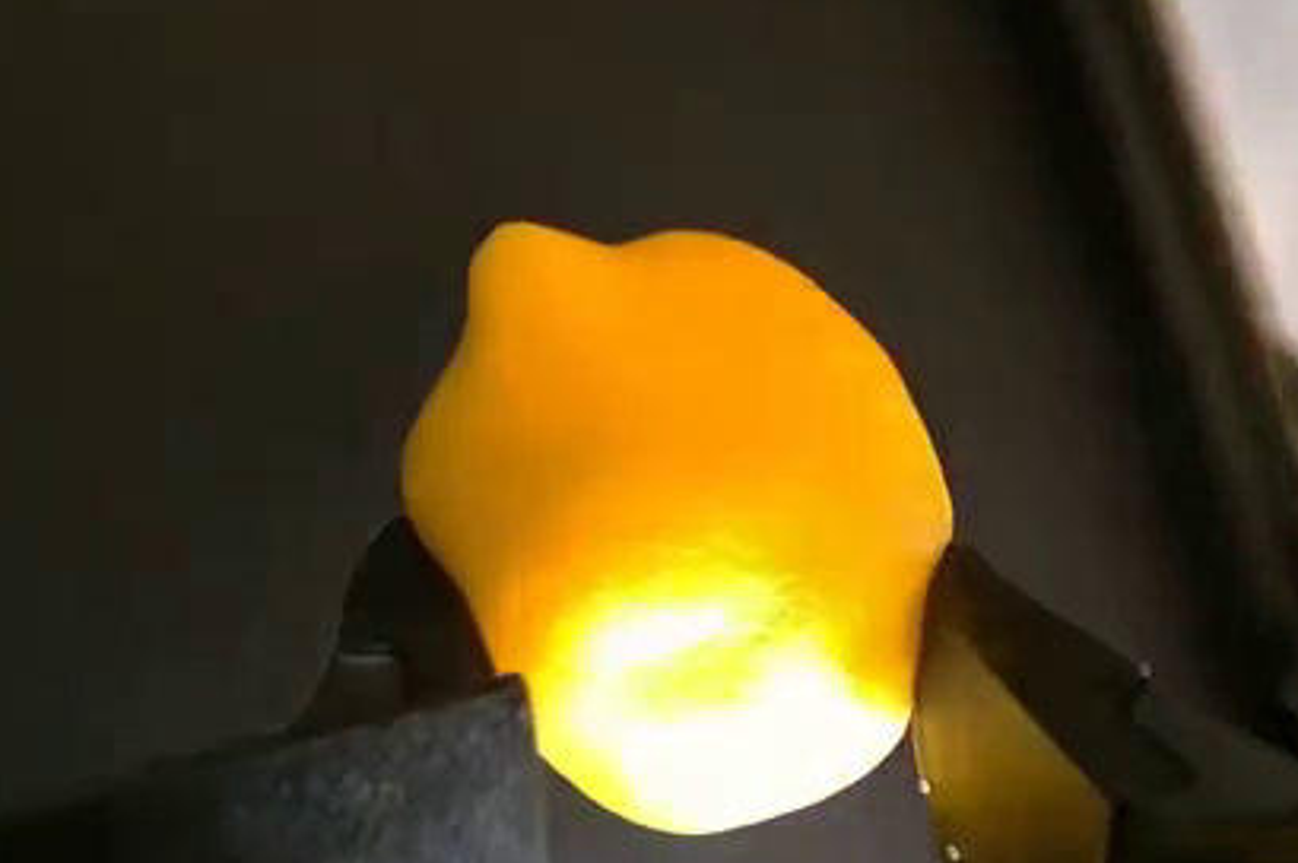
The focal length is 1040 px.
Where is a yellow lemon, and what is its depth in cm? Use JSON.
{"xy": [677, 490], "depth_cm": 8.8}
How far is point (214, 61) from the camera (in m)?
0.182
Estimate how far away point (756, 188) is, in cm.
20.0
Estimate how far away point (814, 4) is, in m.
0.201
